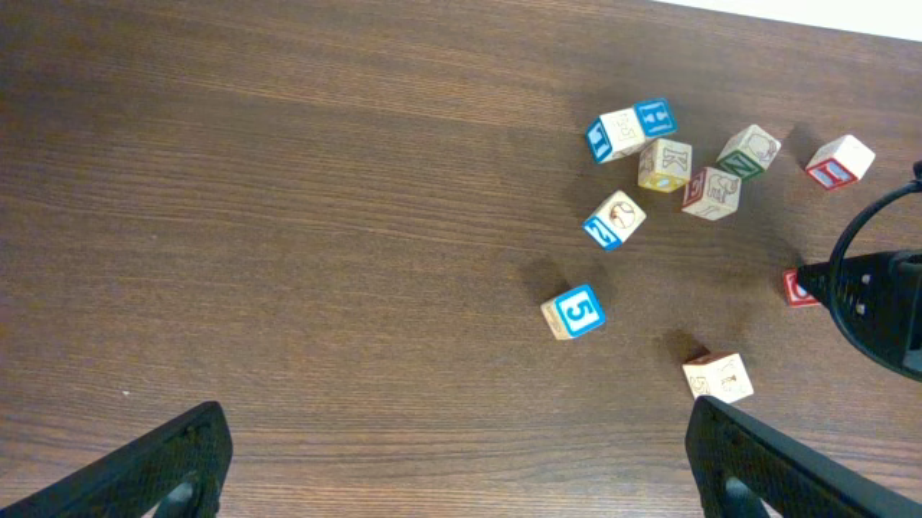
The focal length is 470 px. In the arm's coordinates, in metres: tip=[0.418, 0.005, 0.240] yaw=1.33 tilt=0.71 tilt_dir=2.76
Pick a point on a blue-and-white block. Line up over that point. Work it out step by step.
Blue-and-white block: pixel (574, 315)
Where the gripper would land: (416, 388)
Gap right in the image ≈ 0.109 m
Gap up in the image ≈ 0.052 m
Image right, in the arm's axes = (cos(yaw), sin(yaw)) = (cos(1.33), sin(1.33)) = (0.238, 0.971)
Image up, in the arm's axes = (-sin(yaw), cos(yaw)) = (-0.971, 0.238)
Move = gap right · image right + gap up · image up = 0.109 · (0.238, 0.971) + 0.052 · (-0.971, 0.238) = (-0.025, 0.118) m
Goal = tip + move = (0.418, 0.005) + (-0.025, 0.118) = (0.393, 0.123) m
Length of the move = √((-0.025)² + 0.118²) = 0.121 m
Already lined up (within 0.02 m)? 0.121 ≥ 0.02, so no
